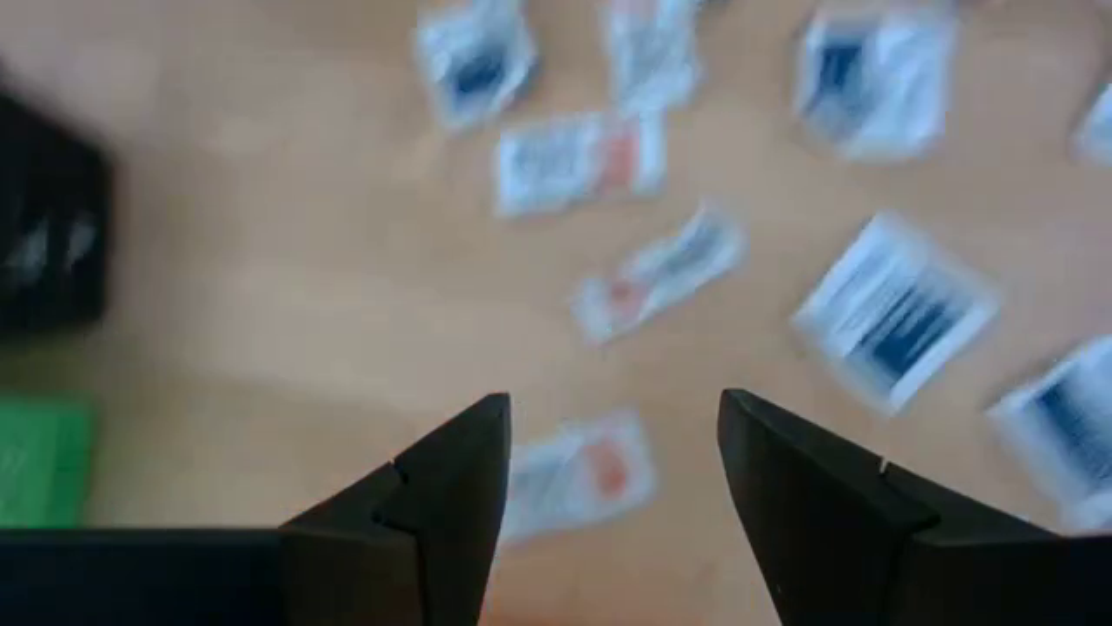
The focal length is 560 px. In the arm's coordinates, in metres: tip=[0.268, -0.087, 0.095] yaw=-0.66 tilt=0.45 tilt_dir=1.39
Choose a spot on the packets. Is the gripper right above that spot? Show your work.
Packets: pixel (895, 313)
Where the gripper would land: (646, 374)
Error right in the picture ≈ 0.085 m
Error up in the picture ≈ 0.023 m
Picture right, in the arm's axes = (cos(yaw), sin(yaw)) = (cos(-0.66), sin(-0.66)) = (0.790, -0.613)
Picture up, in the arm's axes = (-sin(yaw), cos(yaw)) = (0.613, 0.790)
Move = error right · picture right + error up · picture up = 0.085 · (0.790, -0.613) + 0.023 · (0.613, 0.790) = (0.081, -0.034) m
New position = tip + move = (0.268, -0.087) + (0.081, -0.034) = (0.349, -0.121) m
Length of the move = √(0.081² + (-0.034)²) = 0.088 m
Lined up (within 0.02 m)? 0.088 ≥ 0.02, so no
